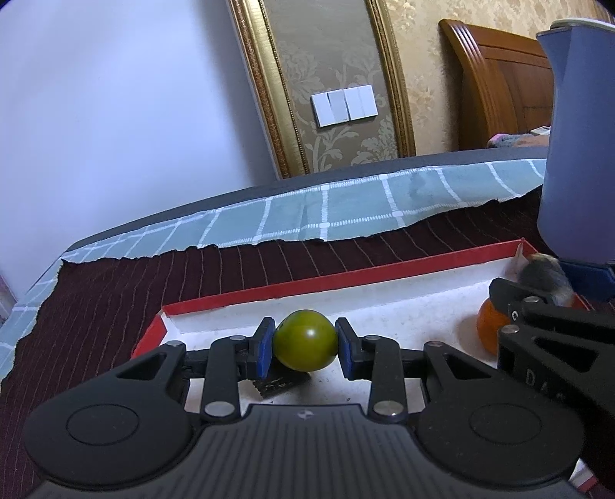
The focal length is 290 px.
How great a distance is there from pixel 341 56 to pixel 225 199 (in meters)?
0.48

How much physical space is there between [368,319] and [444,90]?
89.9cm

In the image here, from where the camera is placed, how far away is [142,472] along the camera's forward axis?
0.04m

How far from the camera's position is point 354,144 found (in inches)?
29.09

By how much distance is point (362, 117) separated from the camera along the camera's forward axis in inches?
27.50

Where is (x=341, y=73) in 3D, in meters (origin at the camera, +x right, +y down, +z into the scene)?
(0.092, -0.474, 0.637)

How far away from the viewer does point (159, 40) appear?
1.806ft

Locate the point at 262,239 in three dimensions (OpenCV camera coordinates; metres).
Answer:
(-0.054, -0.020, 0.362)

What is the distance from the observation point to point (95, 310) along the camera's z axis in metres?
0.31

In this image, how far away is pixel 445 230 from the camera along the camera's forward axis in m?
0.27

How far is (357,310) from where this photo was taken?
0.713 feet

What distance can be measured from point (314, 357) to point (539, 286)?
119mm

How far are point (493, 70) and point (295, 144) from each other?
72.4 cm

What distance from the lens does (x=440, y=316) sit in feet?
0.63

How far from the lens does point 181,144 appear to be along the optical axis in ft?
2.37

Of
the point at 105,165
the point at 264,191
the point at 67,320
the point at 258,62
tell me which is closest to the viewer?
the point at 67,320

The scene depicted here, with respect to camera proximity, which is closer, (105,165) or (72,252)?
(72,252)

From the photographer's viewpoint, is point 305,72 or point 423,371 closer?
point 423,371

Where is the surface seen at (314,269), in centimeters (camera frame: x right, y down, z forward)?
(0.8, 1.3, 27.5)

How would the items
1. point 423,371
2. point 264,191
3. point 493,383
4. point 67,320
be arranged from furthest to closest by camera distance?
point 264,191, point 67,320, point 423,371, point 493,383

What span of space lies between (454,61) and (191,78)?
827 mm

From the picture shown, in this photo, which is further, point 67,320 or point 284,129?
point 284,129

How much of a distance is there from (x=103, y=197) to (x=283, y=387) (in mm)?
878
